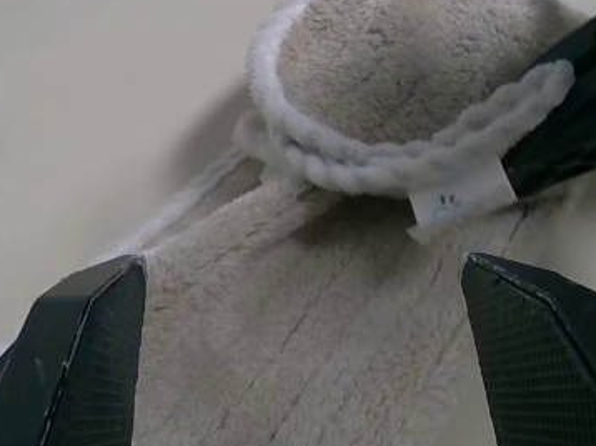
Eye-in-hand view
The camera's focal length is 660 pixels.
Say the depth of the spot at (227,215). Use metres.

0.193 m or so.

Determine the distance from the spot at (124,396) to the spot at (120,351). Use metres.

Best guess: 0.006 m.

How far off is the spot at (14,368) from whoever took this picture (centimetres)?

Approximately 6.6 cm.

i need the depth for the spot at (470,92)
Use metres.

0.193 m.

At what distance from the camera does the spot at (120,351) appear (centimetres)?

It's 8.7 cm away.

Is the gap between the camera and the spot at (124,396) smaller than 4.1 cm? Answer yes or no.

No

